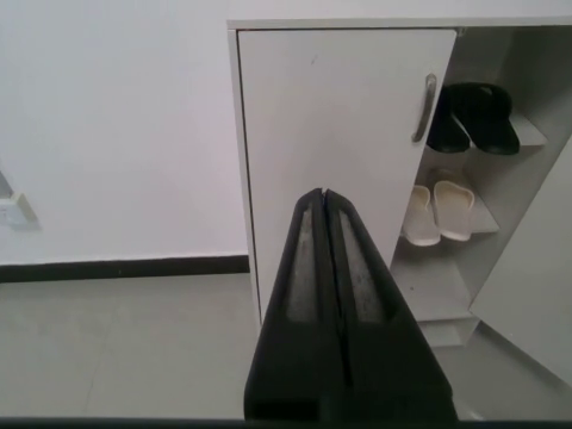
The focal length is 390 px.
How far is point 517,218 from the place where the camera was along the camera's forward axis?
80.5 cm

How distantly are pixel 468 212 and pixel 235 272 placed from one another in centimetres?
70.6

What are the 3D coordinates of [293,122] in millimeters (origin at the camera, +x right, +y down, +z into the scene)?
(11, -130, 556)

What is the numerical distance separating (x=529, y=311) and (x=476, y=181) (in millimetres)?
330

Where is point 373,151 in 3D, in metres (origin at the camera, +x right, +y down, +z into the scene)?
(0.135, -0.096, 0.603)

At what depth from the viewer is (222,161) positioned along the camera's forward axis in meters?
0.973

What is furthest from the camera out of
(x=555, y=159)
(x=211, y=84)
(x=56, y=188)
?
(x=56, y=188)

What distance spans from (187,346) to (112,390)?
212 mm

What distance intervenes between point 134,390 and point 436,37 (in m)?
1.037

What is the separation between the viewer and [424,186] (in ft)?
3.166

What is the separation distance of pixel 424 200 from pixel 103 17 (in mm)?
765

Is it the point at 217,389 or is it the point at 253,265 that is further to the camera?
the point at 217,389

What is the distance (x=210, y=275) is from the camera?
4.083 ft

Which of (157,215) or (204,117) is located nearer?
(204,117)

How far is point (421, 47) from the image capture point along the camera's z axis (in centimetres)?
49.7

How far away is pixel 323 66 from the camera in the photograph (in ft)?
1.653

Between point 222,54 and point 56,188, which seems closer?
point 222,54

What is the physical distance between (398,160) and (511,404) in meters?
0.794

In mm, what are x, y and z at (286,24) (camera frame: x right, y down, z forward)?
(1, -223, 462)

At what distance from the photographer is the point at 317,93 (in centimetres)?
52.9

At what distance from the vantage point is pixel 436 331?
108.8 cm

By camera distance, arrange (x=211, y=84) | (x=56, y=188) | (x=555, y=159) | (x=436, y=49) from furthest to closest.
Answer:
(x=56, y=188) > (x=211, y=84) > (x=555, y=159) > (x=436, y=49)

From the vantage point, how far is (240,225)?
1.122 metres
